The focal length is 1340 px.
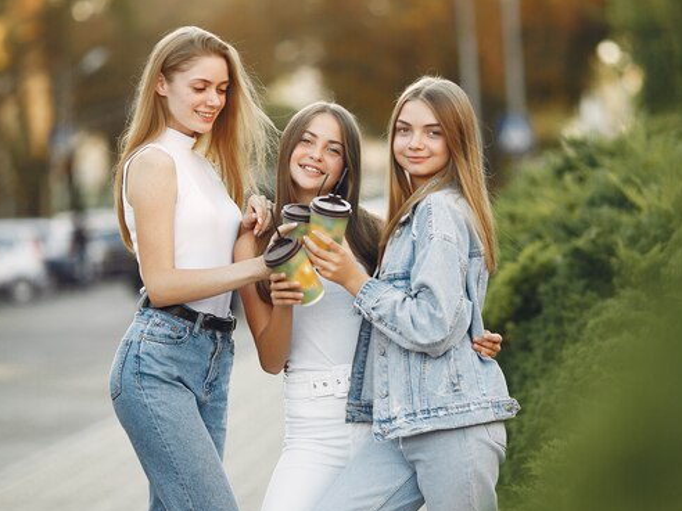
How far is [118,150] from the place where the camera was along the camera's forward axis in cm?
453

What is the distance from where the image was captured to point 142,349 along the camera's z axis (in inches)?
142

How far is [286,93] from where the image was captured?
58411 mm

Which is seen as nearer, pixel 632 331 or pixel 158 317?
pixel 158 317

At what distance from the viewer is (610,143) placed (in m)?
8.07

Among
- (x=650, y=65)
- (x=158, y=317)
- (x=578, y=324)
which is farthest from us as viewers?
(x=650, y=65)

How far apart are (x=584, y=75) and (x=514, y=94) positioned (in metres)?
2.40

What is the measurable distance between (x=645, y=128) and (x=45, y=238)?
98.0ft

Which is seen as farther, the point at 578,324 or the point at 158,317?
the point at 578,324

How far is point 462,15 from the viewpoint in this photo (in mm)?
48543

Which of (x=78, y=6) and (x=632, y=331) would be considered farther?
(x=78, y=6)

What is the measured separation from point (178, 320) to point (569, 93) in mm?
43919

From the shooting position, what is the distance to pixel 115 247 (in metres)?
39.4

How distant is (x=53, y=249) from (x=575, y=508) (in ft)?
116

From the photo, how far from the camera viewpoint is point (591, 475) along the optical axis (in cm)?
153

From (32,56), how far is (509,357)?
4270cm

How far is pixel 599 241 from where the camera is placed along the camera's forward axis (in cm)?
587

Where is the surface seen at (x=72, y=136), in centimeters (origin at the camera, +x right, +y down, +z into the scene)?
(-1049, -466, 5224)

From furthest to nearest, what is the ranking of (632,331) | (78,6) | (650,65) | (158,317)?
(78,6) > (650,65) > (632,331) > (158,317)

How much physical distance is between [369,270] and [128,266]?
27.8 m

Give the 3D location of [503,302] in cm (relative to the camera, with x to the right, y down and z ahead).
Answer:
(73, 21, 595)

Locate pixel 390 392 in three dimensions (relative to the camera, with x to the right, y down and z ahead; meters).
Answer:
(0.13, 0.36, 3.52)

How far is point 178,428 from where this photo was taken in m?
3.59
